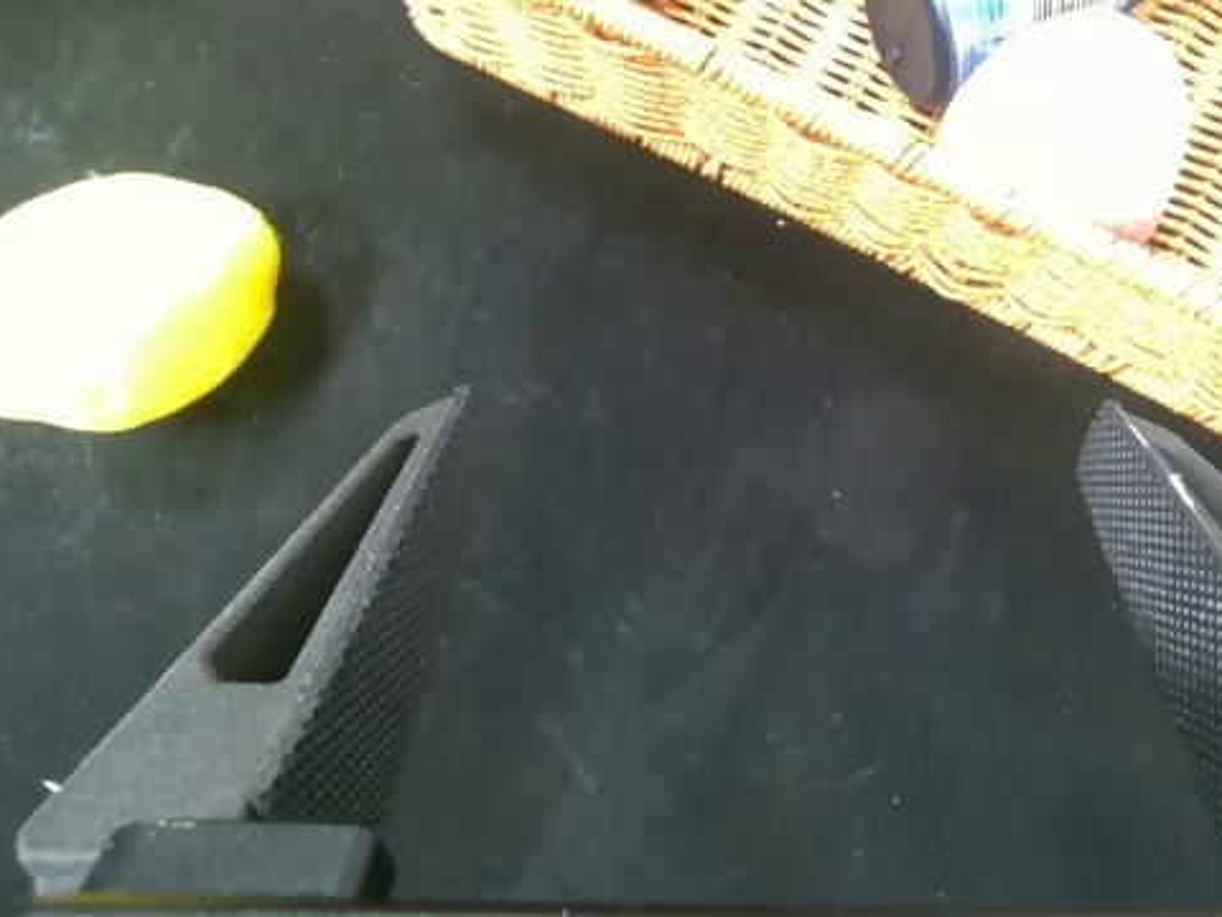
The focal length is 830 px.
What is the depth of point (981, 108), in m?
0.224
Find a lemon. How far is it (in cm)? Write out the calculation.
Pixel: (118, 278)
Endpoints: (114, 177), (114, 429)
Apparent size = 429 - 177 = 252 px
Real size ≈ 7.4 cm
Distance from the camera = focal length * real size / apparent size = 830 * 7.4 / 252 = 24.4 cm
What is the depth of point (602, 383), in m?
0.265
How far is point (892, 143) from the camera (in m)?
0.200
